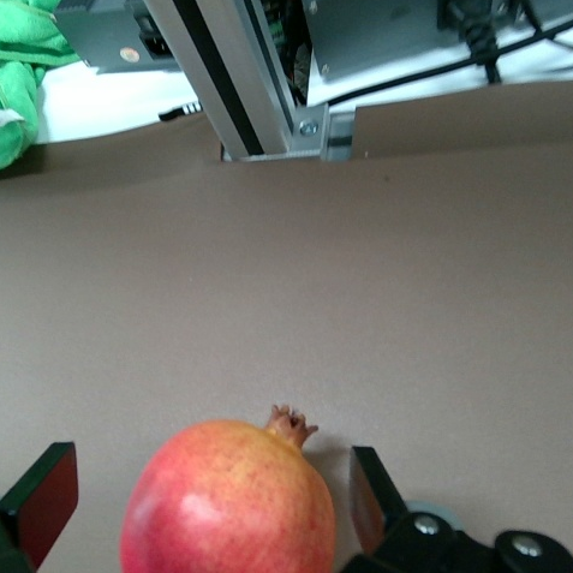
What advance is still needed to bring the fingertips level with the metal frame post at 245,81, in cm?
10
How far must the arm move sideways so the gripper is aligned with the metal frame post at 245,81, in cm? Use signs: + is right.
+1
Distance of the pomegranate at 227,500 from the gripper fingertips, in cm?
2
